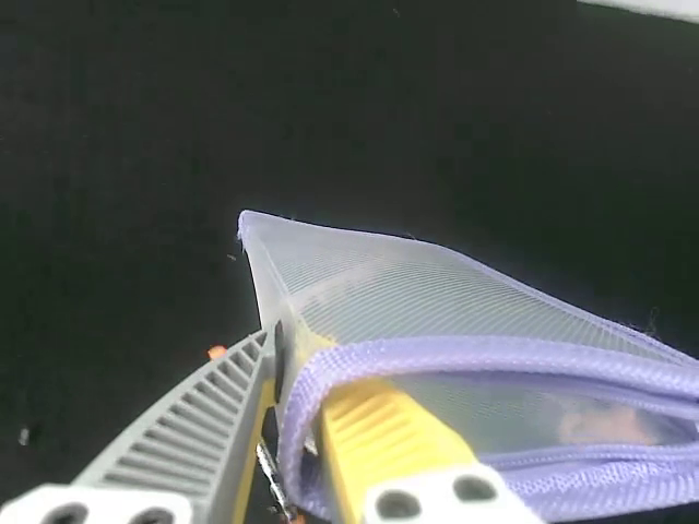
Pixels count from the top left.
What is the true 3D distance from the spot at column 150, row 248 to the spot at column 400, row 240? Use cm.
14.3
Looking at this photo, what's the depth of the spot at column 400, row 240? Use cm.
29.0
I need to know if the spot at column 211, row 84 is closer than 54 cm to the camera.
yes
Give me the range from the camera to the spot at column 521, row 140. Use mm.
334
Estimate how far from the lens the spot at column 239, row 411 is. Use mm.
98
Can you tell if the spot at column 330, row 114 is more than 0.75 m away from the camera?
no
